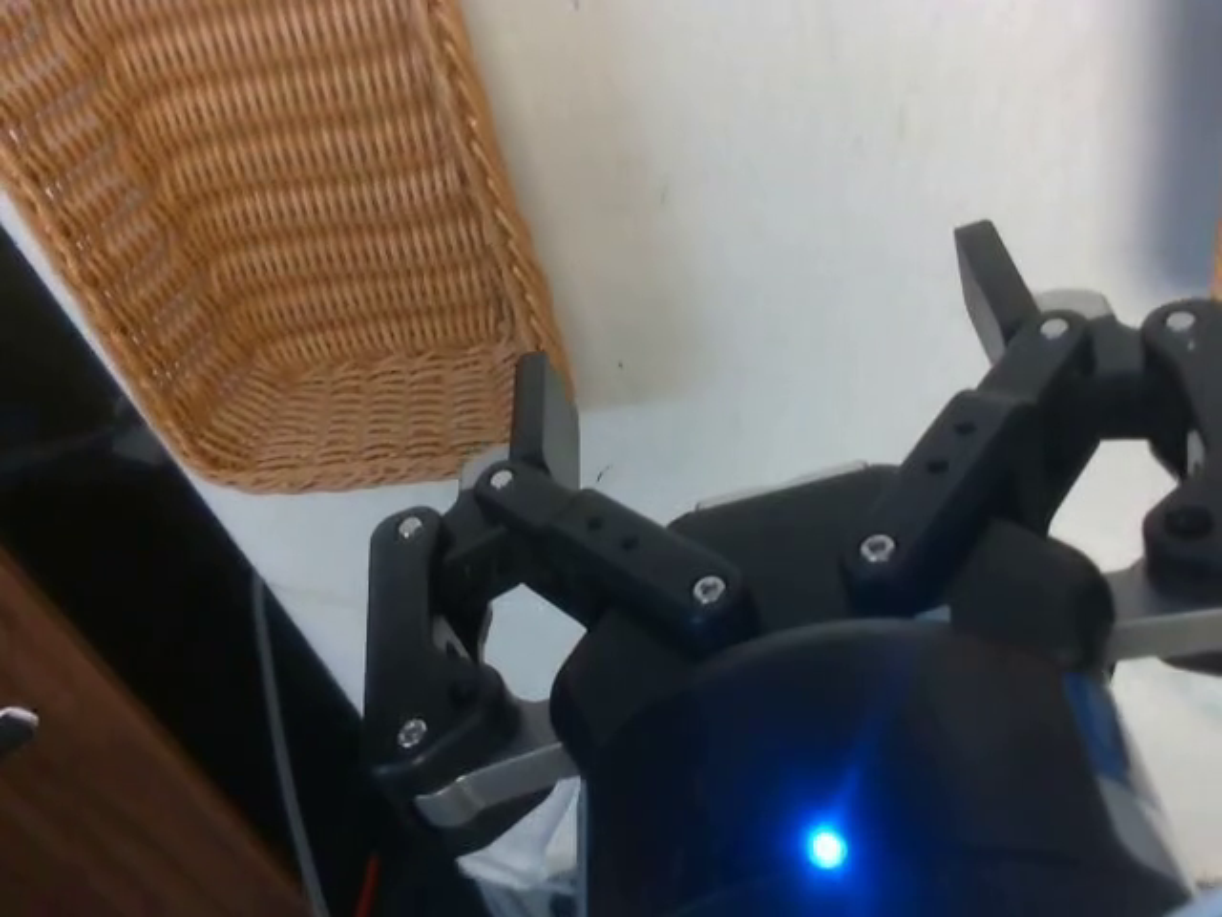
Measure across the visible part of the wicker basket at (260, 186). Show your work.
Physical span: about 20.1 cm
Edge pixels: (44, 245), (529, 245)
Apparent span = 529 - 44 = 485 px
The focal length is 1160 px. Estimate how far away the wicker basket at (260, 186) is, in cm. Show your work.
Depth = focal length * physical span / apparent span = 1160 * 20.1 / 485 = 48.1 cm
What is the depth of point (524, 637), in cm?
72.3
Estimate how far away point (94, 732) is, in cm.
91.3
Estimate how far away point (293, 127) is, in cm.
48.4
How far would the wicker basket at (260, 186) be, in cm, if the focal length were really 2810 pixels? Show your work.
Depth = focal length * physical span / apparent span = 2810 * 20.1 / 485 = 116.5 cm
